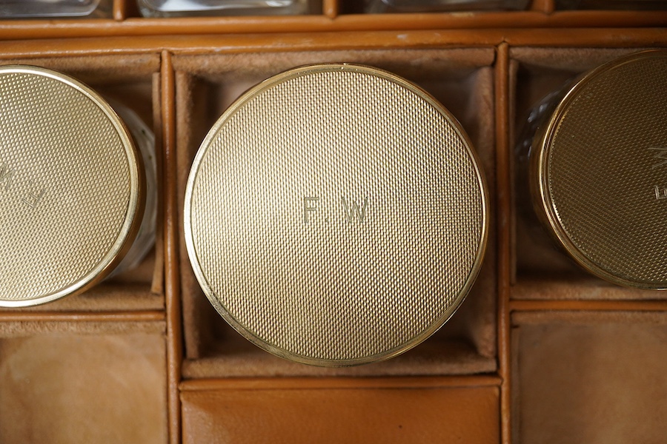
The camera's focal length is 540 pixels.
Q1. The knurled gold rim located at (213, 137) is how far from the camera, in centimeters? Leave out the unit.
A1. 13.3

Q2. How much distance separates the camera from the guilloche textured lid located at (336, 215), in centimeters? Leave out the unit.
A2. 13.1

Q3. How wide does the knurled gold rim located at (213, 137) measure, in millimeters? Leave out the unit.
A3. 75

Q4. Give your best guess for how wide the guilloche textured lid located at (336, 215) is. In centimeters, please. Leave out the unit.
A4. 7.4

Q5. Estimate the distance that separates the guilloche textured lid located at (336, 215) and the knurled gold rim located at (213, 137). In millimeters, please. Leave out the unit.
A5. 36

